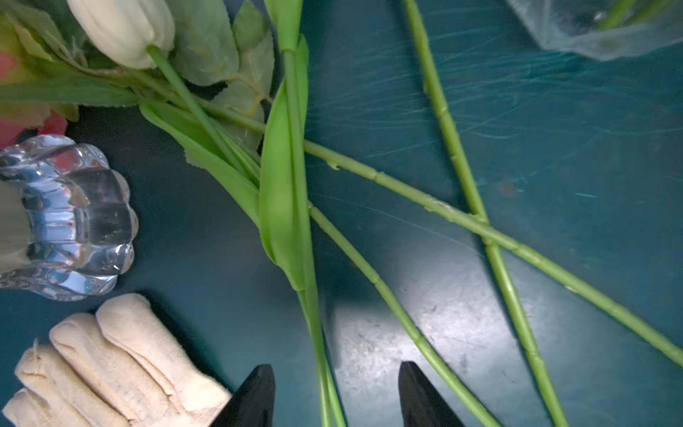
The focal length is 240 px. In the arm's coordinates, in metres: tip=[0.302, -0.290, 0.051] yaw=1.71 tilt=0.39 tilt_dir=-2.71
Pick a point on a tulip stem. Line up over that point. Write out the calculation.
Tulip stem: at (314, 333)
Spot straight below the gripper: (346, 317)
Offset right in the image ≈ -0.017 m
Offset up in the image ≈ -0.006 m
Image right, in the arm's axes = (cos(yaw), sin(yaw)) = (cos(1.71), sin(1.71)) = (-0.139, 0.990)
Image up, in the arm's axes = (-sin(yaw), cos(yaw)) = (-0.990, -0.139)
Move = offset right × image right + offset up × image up = -0.017 × (-0.139, 0.990) + (-0.006) × (-0.990, -0.139) = (0.008, -0.016) m
New position = tip + move = (0.302, -0.290) + (0.008, -0.016) = (0.310, -0.306) m
Length of the move = √(0.008² + (-0.016)²) = 0.018 m
Lined up to begin with (within 0.02 m)? 0.018 < 0.02, so yes
